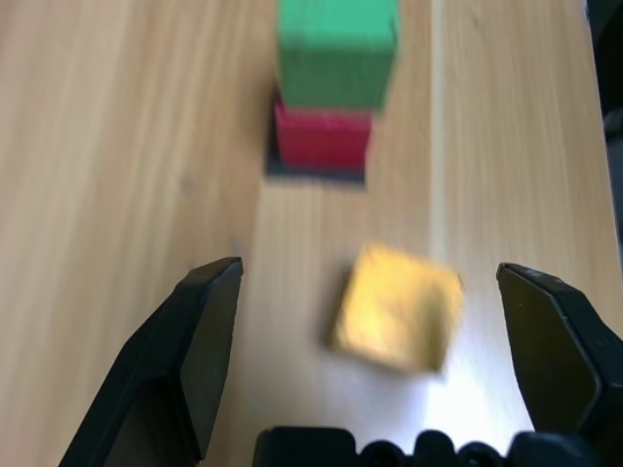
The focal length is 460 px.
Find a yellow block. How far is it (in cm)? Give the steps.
Position in the image: (392, 308)
Endpoints: (343, 292), (457, 327)
Size in the image = √((457 - 343)² + (327 - 292)²) = 119 px
Real size ≈ 4.2 cm
Distance = focal length × real size / size in the image = 460 × 4.2 / 119 = 16.2 cm
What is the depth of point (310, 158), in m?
0.211
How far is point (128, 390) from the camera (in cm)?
7.3
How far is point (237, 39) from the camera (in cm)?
24.2
